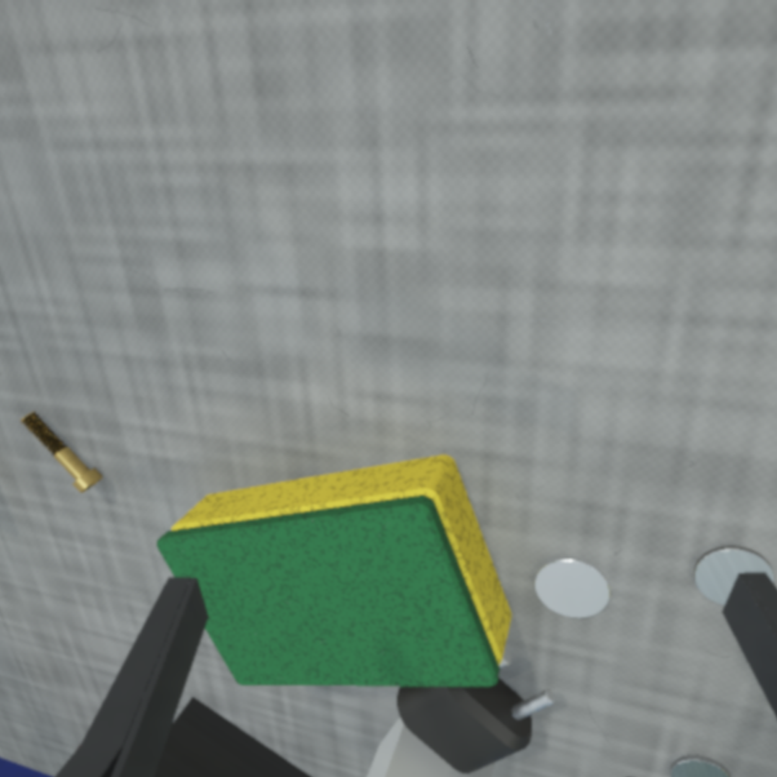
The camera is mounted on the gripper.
### gripper axis vs the coin at (723, 570): inside 4.7 cm? Write 1 for yes and 0 for no.
0

### gripper axis vs point (722, 322): inside 5 cm? Write 1 for yes and 0 for no.
0

### gripper axis vs the coin at (572, 586): inside 3 cm? Write 1 for yes and 0 for no.
0

### gripper axis vs the sponge at (348, 578): inside 3 cm? Write 1 for yes and 0 for no.
0

### Given the gripper's current pointing direction, how far ahead of the fingertips is the sponge at (348, 578) (cm)?
3.8

### How far past the fingertips, in the pointing direction, is the bolt (cm)?
9.7

### Are my finger tips less than 8 cm off from the coin at (699, 771)? Write 1 for yes and 0 for no.
0

### how far left-right is the bolt relative to the hand
I need it in cm. Positive means left.
+13.8

